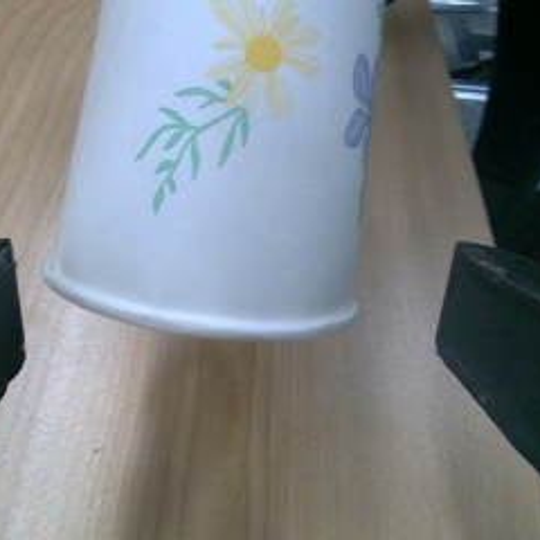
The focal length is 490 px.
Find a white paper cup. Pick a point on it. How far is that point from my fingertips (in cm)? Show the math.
Where the fingertips would meet: pixel (243, 278), depth ≈ 11.2 cm
White paper cup: pixel (226, 169), depth ≈ 8.3 cm
Ahead = object depth - fingertip depth = 8.3 - 11.2 = -2.9 cm
Right of the fingertips ≈ -0.5 cm
Down from the fingertips ≈ -1.9 cm
Total distance = √(ahead² + right² + down²) = √((-2.9)² + (-0.5)² + (-1.9)²) = 3.5 cm
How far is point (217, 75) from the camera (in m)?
0.082
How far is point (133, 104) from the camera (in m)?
0.086
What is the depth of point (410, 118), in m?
0.227
